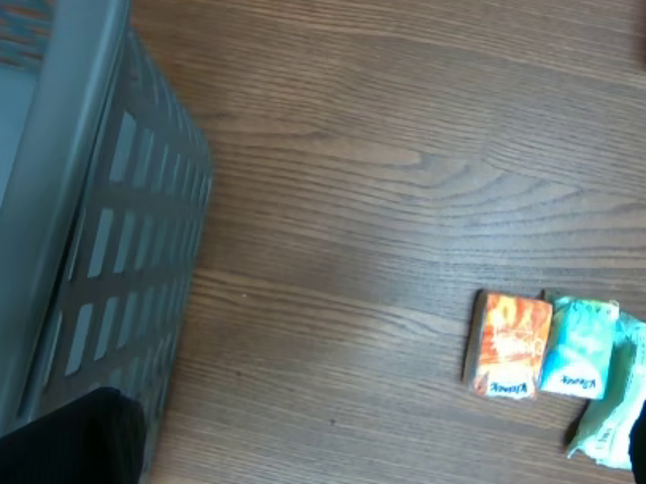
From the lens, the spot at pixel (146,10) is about 41.9 centimetres away.
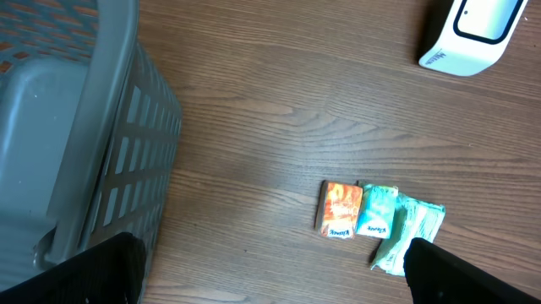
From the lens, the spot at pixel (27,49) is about 32.7 centimetres away.
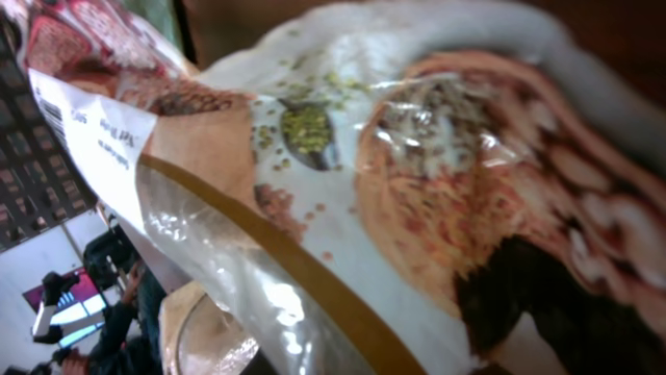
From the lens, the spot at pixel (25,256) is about 212.1 centimetres away.
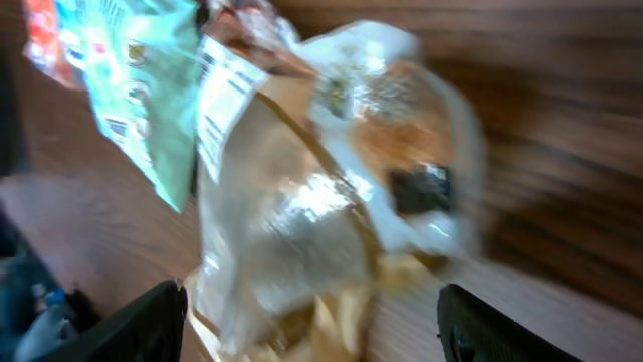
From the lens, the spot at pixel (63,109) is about 30.9 centimetres away.
